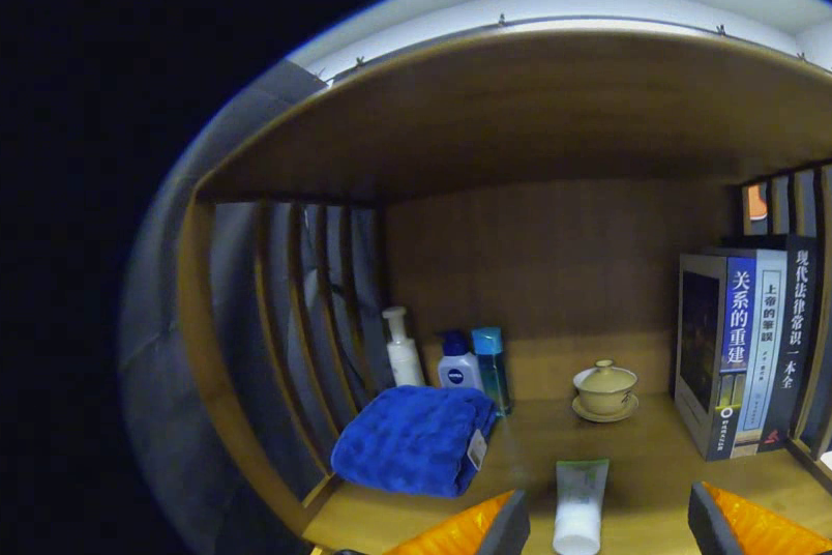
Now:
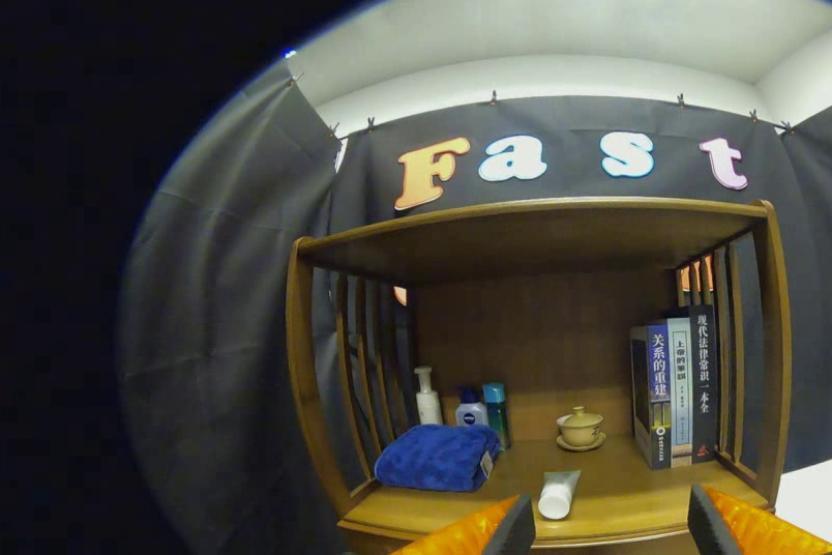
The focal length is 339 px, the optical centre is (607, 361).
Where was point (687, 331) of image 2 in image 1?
[782, 272]
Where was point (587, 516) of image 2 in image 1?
[623, 550]
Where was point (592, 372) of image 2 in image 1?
[623, 312]
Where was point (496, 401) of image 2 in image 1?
[490, 352]
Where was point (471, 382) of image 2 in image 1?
[458, 327]
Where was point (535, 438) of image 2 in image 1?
[544, 397]
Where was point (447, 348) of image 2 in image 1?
[427, 282]
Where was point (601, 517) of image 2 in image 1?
[644, 552]
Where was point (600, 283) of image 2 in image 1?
[640, 194]
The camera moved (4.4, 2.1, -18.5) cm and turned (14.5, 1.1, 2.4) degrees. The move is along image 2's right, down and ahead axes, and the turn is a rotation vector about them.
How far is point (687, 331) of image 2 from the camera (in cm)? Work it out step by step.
In image 1: (782, 272)
Lens distortion: too large to triangulate
Depth ≈ 50.4 cm
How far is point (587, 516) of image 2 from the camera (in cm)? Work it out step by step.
In image 1: (623, 550)
Lens distortion: too large to triangulate
Depth ≈ 38.2 cm
